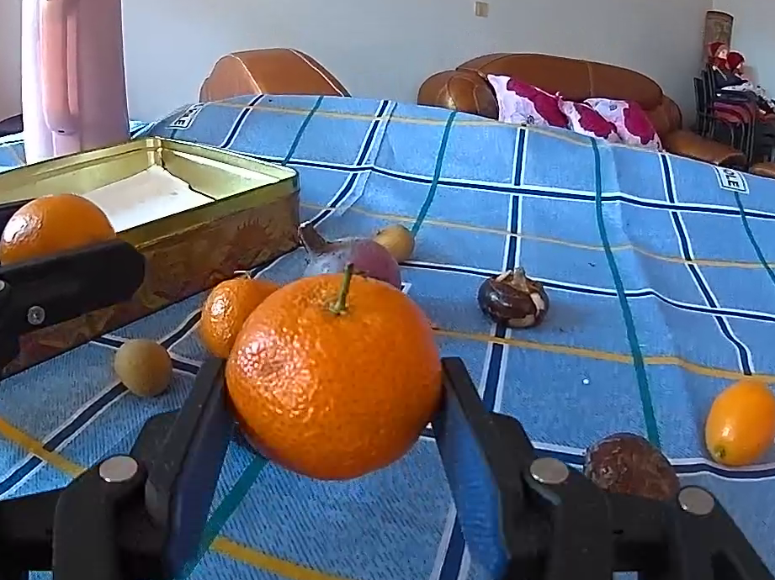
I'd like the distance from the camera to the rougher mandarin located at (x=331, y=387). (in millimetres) roughly 91 millimetres
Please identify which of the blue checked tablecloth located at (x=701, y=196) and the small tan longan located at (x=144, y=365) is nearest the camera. the small tan longan
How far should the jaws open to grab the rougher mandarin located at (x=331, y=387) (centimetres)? roughly 4.3 centimetres
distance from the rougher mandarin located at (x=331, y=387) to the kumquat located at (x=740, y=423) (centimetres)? roughly 18.4 centimetres
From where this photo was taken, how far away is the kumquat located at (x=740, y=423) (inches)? roughly 5.9 inches
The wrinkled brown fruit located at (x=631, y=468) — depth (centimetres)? roughly 13.9 centimetres
